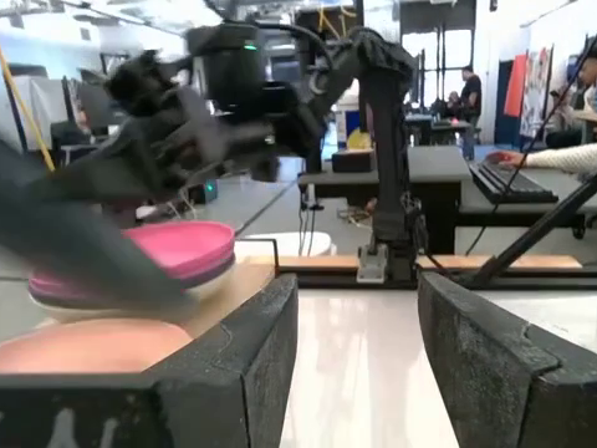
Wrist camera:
Q: What is the distance between the camera and the spot at pixel (175, 166)? A rough figure will do.
A: 306 millimeters.
Q: what is distance of the spot at pixel (560, 319) to the camera
A rough figure will do.
A: 588 millimeters.
Q: Tell me the distance from the viewpoint to the spot at pixel (19, 49). A rough figure will do.
A: 4587 millimeters.
Q: Estimate the distance between the camera and the spot at pixel (314, 280). A rough figure will do.
A: 784 millimeters.
Q: Straight-line distance, the spot at pixel (560, 319) to the spot at pixel (314, 280)? A rough figure will do.
A: 420 millimeters.
Q: does the camera sit more than 2000 millimeters from the spot at pixel (346, 271)
Write 1 for yes and 0 for no.
A: 0
Q: What depth would a depth sensor at the camera report for the spot at pixel (481, 210)? A rough figure will do.
A: 984 millimeters.
